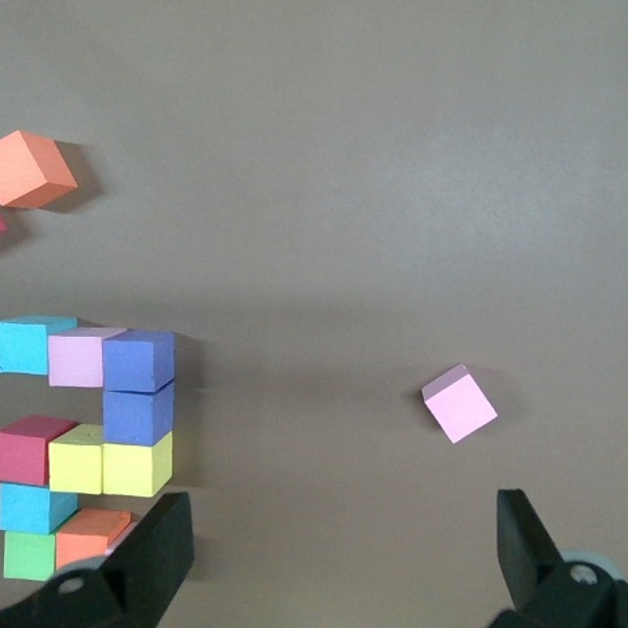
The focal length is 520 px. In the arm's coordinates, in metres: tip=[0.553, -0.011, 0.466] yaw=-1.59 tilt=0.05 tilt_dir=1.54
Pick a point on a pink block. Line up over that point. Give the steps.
Pink block: pixel (455, 400)
Spot straight below the gripper: (385, 312)
Gap right in the picture ≈ 0.078 m
Gap up in the picture ≈ -0.092 m
Picture right, in the arm's axes = (cos(yaw), sin(yaw)) = (cos(-1.59), sin(-1.59)) = (-0.019, -1.000)
Picture up, in the arm's axes = (-sin(yaw), cos(yaw)) = (1.000, -0.019)
Move = gap right × picture right + gap up × picture up = 0.078 × (-0.019, -1.000) + (-0.092) × (1.000, -0.019) = (-0.093, -0.076) m
Goal = tip + move = (0.553, -0.011) + (-0.093, -0.076) = (0.460, -0.087) m
Distance to move = √((-0.093)² + (-0.076)²) = 0.120 m
Lined up before the move (within 0.02 m)? 0.120 ≥ 0.02, so no
